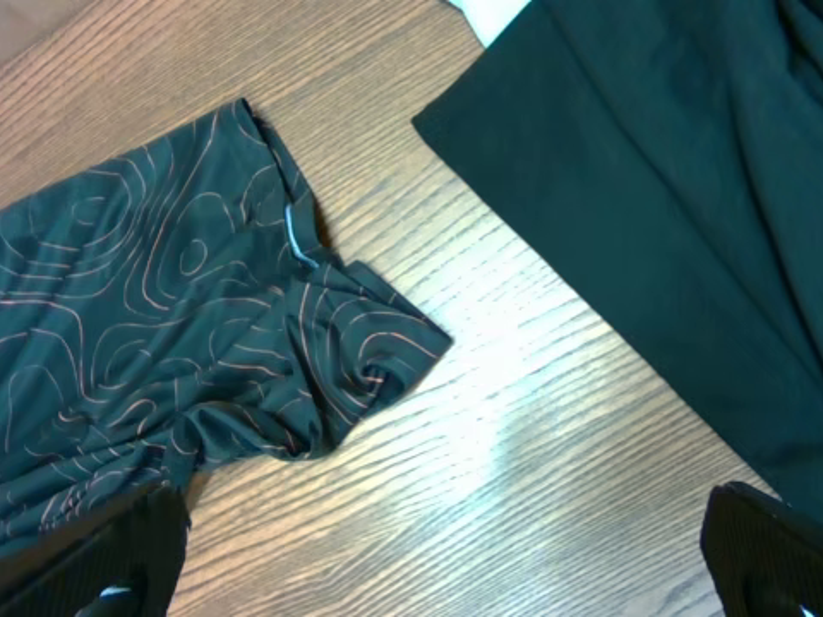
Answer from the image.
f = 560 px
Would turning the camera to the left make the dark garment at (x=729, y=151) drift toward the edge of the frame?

Yes.

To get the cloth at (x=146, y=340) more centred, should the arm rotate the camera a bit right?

No.

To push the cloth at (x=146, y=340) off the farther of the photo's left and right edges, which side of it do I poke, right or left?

Left.

